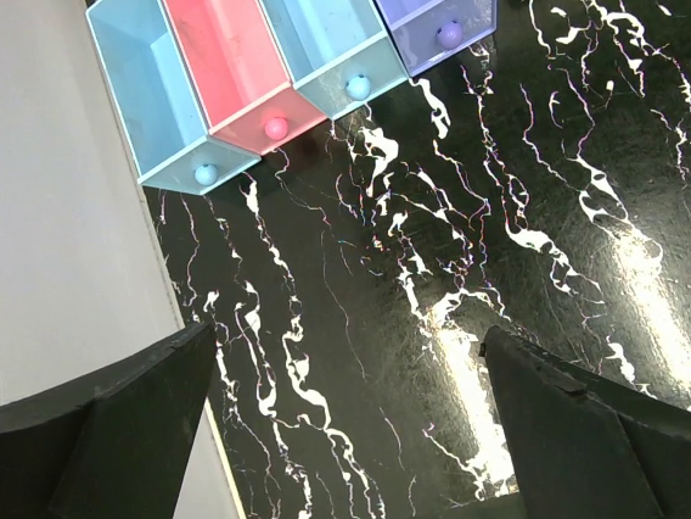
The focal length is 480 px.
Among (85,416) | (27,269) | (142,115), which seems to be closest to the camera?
(85,416)

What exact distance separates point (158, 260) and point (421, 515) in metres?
0.34

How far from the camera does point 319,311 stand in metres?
0.41

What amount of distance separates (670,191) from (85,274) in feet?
1.53

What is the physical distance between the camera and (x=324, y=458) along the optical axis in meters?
0.41

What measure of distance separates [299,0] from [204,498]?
45.3 cm

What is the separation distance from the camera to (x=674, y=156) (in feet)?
1.06

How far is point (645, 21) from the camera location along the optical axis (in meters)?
0.33

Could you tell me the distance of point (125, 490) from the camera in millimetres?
92

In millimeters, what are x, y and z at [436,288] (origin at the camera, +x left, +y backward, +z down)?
(-73, -378, 23)

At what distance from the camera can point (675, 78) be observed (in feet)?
1.06

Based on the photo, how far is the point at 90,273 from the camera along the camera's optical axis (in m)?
0.42

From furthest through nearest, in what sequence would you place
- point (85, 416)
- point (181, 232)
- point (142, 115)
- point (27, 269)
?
point (181, 232) → point (142, 115) → point (27, 269) → point (85, 416)

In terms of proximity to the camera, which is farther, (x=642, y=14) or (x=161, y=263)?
(x=161, y=263)

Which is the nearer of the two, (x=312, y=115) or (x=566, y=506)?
(x=566, y=506)

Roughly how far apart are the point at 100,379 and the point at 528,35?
37.8 centimetres

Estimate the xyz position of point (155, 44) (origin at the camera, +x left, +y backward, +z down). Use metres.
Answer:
(0.189, -0.474, -0.213)

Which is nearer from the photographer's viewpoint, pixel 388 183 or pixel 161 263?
pixel 388 183

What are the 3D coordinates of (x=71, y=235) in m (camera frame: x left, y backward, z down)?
(0.239, -0.415, -0.021)

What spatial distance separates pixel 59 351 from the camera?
0.37 m

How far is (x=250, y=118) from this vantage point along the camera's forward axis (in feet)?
1.18

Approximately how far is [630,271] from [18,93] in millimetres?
520

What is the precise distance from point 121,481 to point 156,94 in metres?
0.43
